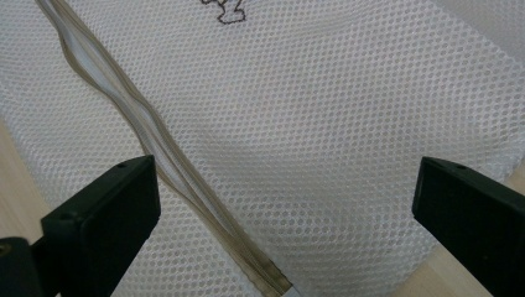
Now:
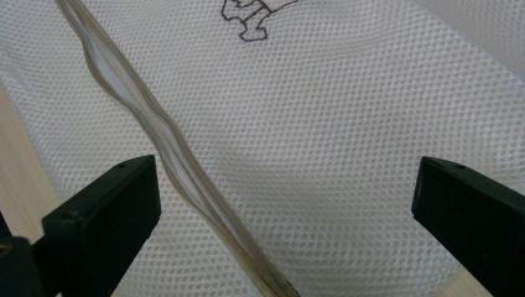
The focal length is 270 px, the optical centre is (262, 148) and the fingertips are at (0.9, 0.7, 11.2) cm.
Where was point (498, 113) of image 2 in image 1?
[479, 83]
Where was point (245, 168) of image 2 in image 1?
[227, 150]
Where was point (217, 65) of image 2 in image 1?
[196, 49]
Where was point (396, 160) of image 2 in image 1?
[378, 135]
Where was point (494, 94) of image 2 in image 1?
[475, 64]
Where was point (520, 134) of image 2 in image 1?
[502, 103]
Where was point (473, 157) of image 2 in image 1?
[455, 129]
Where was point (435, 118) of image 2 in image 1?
[416, 91]
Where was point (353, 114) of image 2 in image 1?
[334, 91]
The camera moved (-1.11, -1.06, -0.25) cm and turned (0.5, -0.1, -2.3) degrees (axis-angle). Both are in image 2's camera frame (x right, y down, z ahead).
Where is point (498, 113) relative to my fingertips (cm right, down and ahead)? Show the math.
In image 1: (479, 83)
Lens distortion: small
Without the rotation = (479, 83) rotated by (-0.5, 0.1, 2.3) degrees = (482, 94)
Shift in y = 94 - 113 = -19 px
Pixels from centre = 94 - 148 = -54 px
Depth = (focal length * move down - pixels from centre * move ahead) / shift = (270 * (-1.06) - (-54) * (-0.25)) / (-19) = (-286.2 - 13.5) / (-19) = -299.7 / (-19) = 15.8 cm
Right of the camera ≈ 14.0 cm
Down from the camera ≈ -2.1 cm
From the fingertips = (right, down, depth) - fingertips = (14.0, -2.1, 15.8) - (0.9, 0.7, 11.2) = (13.1, -2.8, 4.6) cm
Between the fingers? no
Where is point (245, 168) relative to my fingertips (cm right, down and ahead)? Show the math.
In image 1: (227, 150)
Lens distortion: small
Without the rotation = (227, 150) rotated by (-0.5, 0.1, 2.3) degrees = (227, 151)
Shift in x = 227 - 245 = -18 px
Pixels from centre = 227 - 262 = -35 px
Depth = (focal length * move right - pixels from centre * move ahead) / shift = (270 * (-1.11) - (-35) * (-0.25)) / (-18) = (-299.7 - 8.75) / (-18) = -308.45 / (-18) = 17.1 cm
Right of the camera = (x - centre x) * depth / focal length = (245 - 262) * 17.1 / 270 = -1.1 cm
Down from the camera = (y - centre y) * depth / focal length = (168 - 148) * 17.1 / 270 = 1.3 cm
From the fingertips = (right, down, depth) - fingertips = (-1.1, 1.3, 17.1) - (0.9, 0.7, 11.2) = (-2.0, 0.6, 5.9) cm
Between the fingers? no
